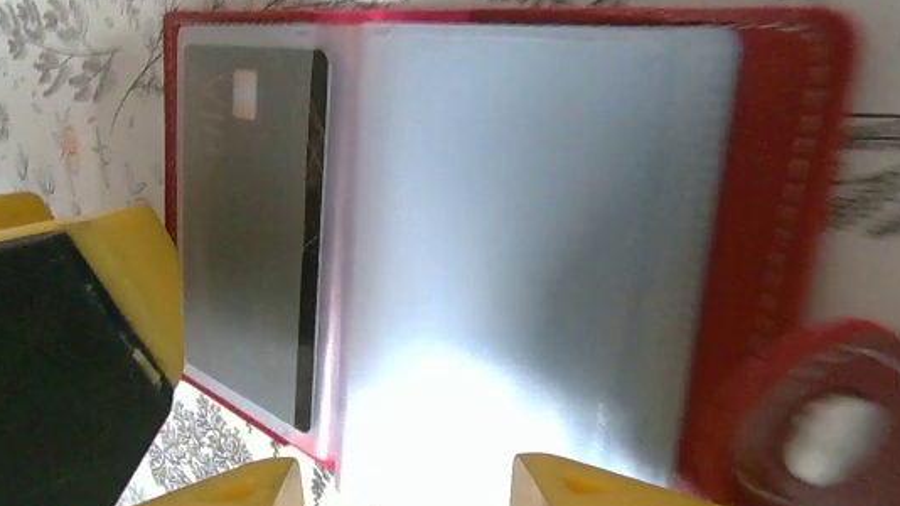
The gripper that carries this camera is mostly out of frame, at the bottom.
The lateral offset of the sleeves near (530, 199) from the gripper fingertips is 2.1 cm right.
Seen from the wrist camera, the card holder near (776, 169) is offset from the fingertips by 5.0 cm right.
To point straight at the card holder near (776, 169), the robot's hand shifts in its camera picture up.
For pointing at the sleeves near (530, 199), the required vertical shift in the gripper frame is up.
